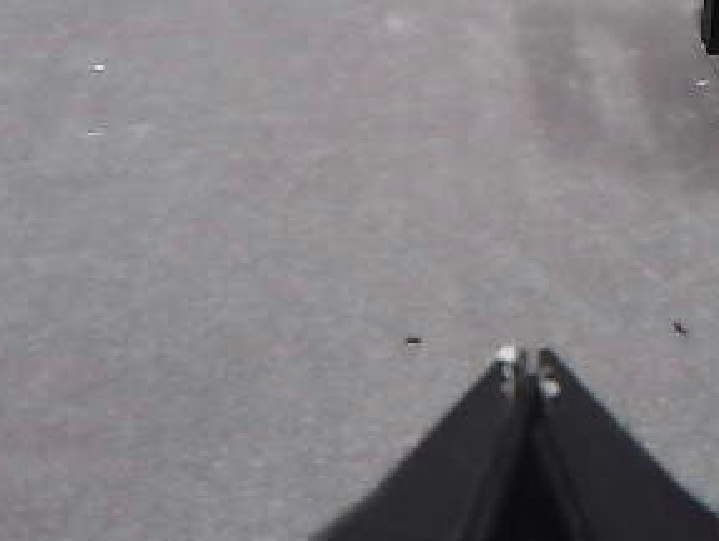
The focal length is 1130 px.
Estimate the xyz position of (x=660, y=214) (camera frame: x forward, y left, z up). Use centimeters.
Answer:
(34.3, -9.2, 1.7)

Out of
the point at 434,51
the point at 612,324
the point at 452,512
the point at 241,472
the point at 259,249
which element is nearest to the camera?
the point at 452,512

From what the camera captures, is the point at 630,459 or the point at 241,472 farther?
the point at 241,472

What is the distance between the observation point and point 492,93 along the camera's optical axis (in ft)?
1.344

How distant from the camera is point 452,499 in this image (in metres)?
0.095

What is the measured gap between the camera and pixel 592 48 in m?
0.430

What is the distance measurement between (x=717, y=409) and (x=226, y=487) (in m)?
0.120

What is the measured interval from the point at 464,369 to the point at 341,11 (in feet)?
0.733

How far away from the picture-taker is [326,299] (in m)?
0.331

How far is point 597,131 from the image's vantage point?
38.3 centimetres

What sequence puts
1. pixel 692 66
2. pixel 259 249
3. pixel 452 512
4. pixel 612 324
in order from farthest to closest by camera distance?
pixel 692 66
pixel 259 249
pixel 612 324
pixel 452 512

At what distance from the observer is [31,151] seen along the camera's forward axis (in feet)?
1.345

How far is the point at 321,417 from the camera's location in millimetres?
295

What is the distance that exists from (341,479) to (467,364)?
0.047m

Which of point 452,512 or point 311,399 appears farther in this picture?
point 311,399

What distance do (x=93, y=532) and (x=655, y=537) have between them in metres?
0.211

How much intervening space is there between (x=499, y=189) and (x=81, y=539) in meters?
0.161

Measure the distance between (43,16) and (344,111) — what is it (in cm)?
16.1

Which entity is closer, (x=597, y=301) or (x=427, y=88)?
(x=597, y=301)

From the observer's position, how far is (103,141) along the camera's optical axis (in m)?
0.411

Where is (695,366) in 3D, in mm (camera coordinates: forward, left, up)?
(291, -87, -26)

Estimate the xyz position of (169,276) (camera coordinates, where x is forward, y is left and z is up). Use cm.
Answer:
(34.6, 5.5, -0.1)

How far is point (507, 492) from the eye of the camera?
10.2cm
